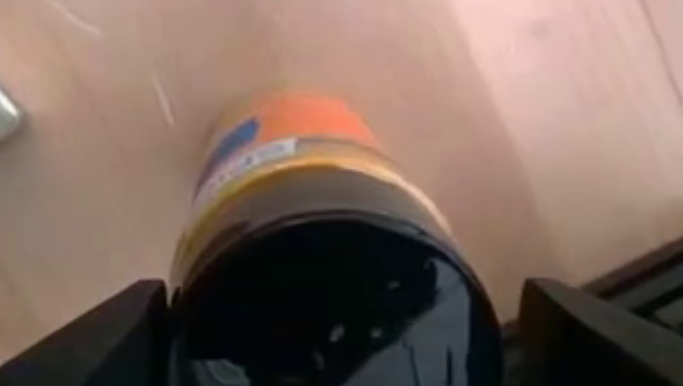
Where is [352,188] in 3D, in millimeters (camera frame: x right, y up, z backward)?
(1, 1, -105)

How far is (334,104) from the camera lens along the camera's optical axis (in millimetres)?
179

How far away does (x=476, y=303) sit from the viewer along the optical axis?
99 mm

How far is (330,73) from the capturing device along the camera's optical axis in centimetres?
19.3

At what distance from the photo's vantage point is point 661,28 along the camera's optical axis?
200 mm

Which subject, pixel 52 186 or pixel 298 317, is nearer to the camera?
pixel 298 317

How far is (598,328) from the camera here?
92 millimetres

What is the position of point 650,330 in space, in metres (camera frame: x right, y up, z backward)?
(0.037, -0.017, -0.091)

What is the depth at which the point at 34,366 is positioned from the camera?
0.072m

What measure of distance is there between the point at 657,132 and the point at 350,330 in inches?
5.67

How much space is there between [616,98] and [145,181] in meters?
0.130

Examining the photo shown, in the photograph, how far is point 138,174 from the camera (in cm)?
19.4

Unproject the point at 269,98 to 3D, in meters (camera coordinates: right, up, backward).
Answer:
(-0.019, 0.024, -0.189)

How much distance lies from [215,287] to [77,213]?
0.115 metres

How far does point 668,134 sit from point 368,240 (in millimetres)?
143

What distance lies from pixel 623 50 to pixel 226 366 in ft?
0.495

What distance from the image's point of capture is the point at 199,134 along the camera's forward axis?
7.58 inches

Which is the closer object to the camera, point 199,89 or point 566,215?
point 199,89

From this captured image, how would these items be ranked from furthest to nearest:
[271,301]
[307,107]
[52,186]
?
1. [52,186]
2. [307,107]
3. [271,301]

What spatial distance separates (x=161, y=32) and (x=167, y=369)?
114mm

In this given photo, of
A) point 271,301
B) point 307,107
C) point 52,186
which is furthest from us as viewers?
point 52,186

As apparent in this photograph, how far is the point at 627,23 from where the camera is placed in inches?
7.82

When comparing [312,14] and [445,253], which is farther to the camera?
[312,14]
